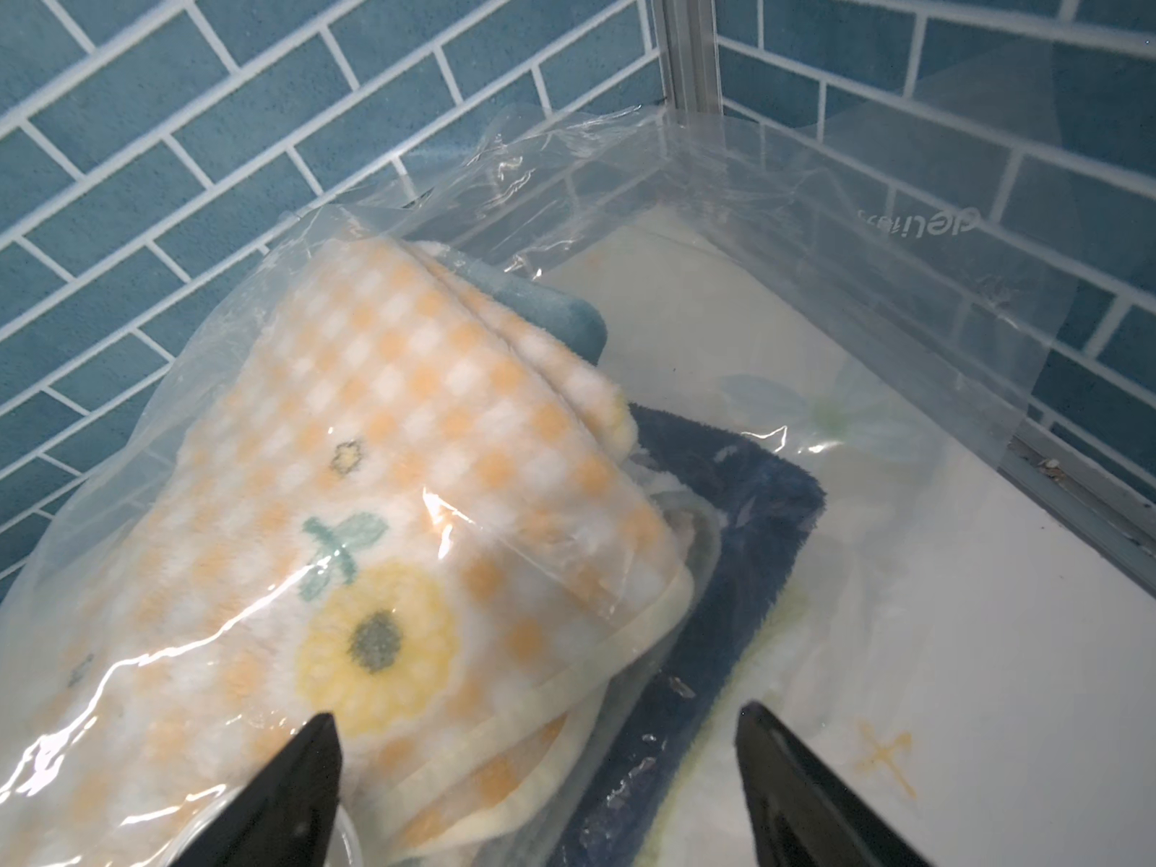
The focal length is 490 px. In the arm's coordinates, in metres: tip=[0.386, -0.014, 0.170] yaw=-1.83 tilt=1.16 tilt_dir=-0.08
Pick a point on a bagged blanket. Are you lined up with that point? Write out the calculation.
Bagged blanket: pixel (390, 450)
Where the gripper would land, going straight down: (661, 795)
Error right in the image ≈ -0.057 m
Error up in the image ≈ 0.086 m
Image right, in the arm's axes = (cos(yaw), sin(yaw)) = (cos(-1.83), sin(-1.83)) = (-0.256, -0.967)
Image up, in the arm's axes = (-sin(yaw), cos(yaw)) = (0.967, -0.256)
Move = error right × image right + error up × image up = -0.057 × (-0.256, -0.967) + 0.086 × (0.967, -0.256) = (0.098, 0.033) m
New position = tip + move = (0.386, -0.014) + (0.098, 0.033) = (0.484, 0.019) m
Length of the move = √(0.098² + 0.033²) = 0.103 m
Lined up (within 0.02 m)? 0.103 ≥ 0.02, so no
